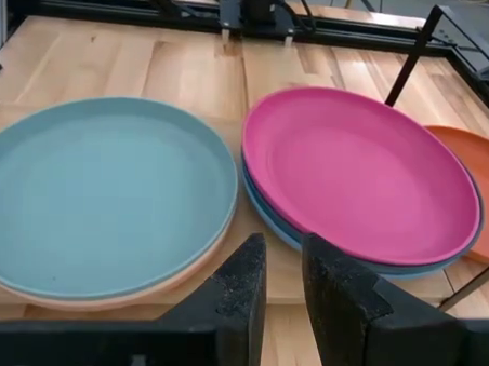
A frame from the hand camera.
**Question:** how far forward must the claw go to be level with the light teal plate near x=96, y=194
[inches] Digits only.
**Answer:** 6.1

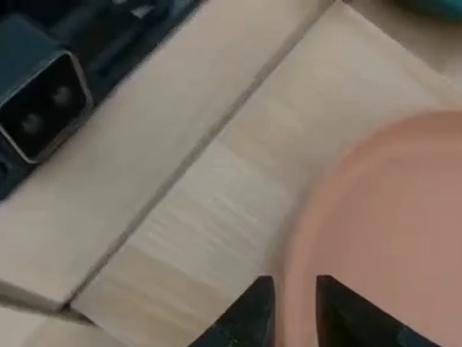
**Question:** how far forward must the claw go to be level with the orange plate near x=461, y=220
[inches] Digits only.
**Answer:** 3.2

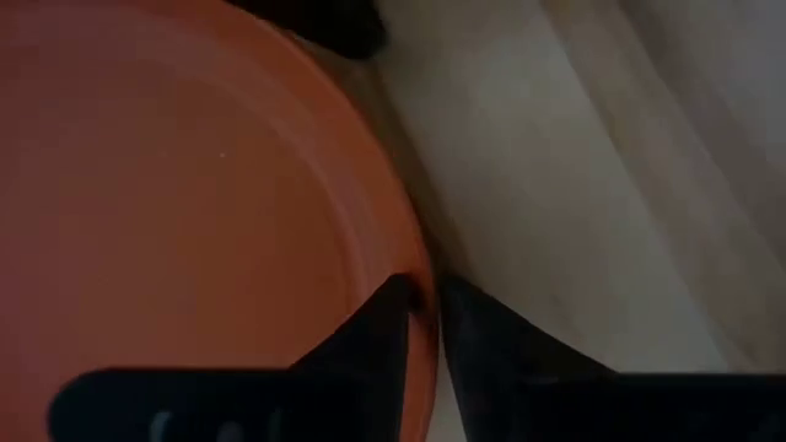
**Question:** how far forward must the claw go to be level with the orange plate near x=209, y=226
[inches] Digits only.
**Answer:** 0.8

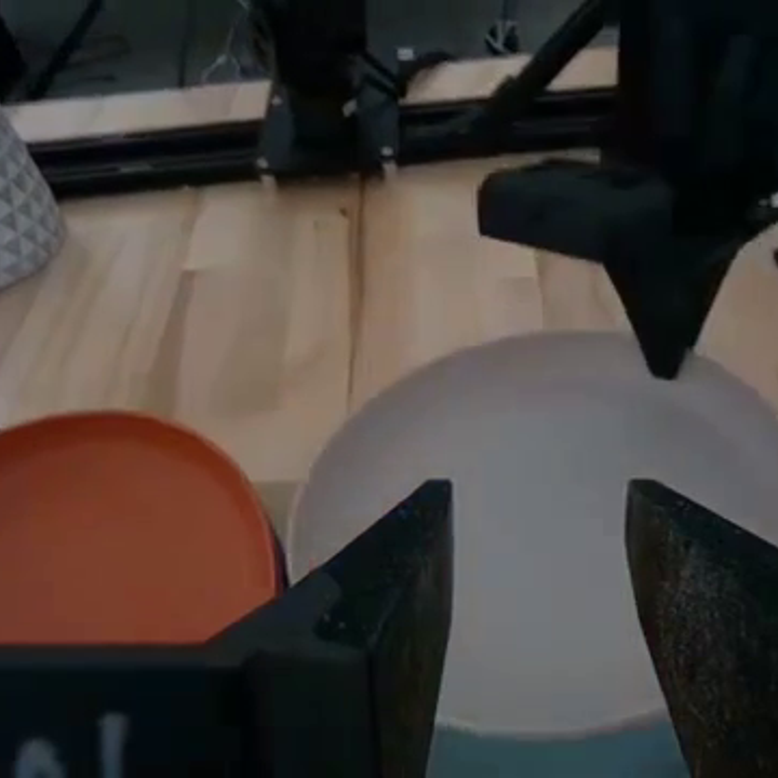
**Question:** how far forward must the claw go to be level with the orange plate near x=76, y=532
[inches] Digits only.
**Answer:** 6.4

